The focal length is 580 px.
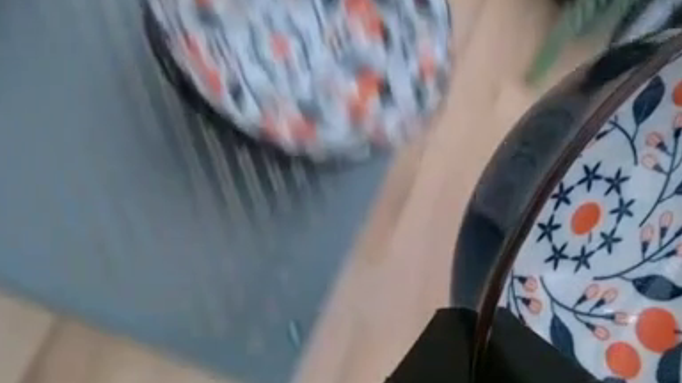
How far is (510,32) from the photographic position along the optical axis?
54.8 centimetres

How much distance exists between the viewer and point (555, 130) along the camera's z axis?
94 mm

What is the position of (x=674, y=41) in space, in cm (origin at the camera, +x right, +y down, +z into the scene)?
(5.5, -2.5, 8.9)

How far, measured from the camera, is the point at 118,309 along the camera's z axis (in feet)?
0.803

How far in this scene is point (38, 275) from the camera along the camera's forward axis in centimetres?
23.9

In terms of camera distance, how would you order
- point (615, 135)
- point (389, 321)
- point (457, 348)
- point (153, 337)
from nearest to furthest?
point (457, 348) < point (615, 135) < point (153, 337) < point (389, 321)

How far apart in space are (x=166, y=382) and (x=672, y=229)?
1.080 feet

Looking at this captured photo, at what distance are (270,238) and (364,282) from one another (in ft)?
0.595

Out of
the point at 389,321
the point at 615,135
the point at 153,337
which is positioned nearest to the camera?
the point at 615,135

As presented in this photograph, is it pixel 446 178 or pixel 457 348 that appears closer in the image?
pixel 457 348

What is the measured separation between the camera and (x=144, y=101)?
0.267 meters

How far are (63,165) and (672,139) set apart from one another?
8.90 inches

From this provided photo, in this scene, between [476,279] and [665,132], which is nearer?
[476,279]

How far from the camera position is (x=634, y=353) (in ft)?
0.485

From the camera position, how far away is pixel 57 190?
0.248m

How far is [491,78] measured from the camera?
529 millimetres

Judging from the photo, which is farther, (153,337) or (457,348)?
(153,337)

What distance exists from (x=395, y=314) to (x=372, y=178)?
0.595 ft

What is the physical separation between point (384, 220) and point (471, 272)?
35.6 cm

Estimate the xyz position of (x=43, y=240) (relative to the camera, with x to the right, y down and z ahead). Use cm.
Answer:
(-11.5, 2.0, 24.3)

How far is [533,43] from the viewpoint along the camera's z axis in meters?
0.557

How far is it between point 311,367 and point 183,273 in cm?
18.6

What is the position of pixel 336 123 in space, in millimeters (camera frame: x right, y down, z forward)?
(-1, -25, 217)
